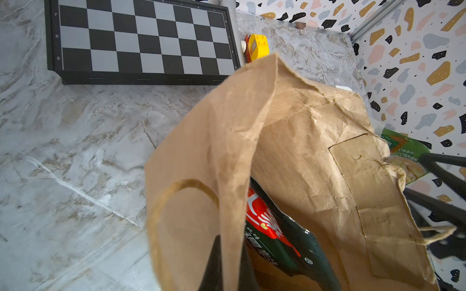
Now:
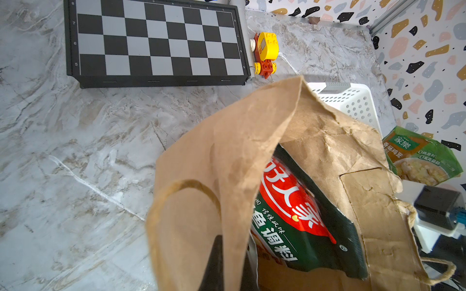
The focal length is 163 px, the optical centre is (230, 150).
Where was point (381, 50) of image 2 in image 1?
[361, 56]
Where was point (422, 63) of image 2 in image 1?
[397, 69]
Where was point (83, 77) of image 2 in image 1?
[66, 73]
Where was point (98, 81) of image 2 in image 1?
[83, 77]
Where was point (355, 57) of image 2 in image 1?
[338, 62]
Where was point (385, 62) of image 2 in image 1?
[365, 68]
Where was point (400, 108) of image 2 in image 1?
[378, 110]
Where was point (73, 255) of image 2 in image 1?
[55, 264]
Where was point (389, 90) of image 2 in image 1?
[369, 93]
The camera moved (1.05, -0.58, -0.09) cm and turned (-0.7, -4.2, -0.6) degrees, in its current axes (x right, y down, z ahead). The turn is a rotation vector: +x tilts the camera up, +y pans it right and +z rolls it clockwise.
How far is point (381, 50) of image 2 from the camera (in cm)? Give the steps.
Same point in image 1: (361, 56)
Lens distortion: small, but non-square pixels can throw off triangulation
Depth ≈ 64.3 cm
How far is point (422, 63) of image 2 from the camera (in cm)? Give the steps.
Same point in image 1: (397, 69)
Lens distortion: small, but non-square pixels can throw off triangulation
Depth ≈ 54.6 cm
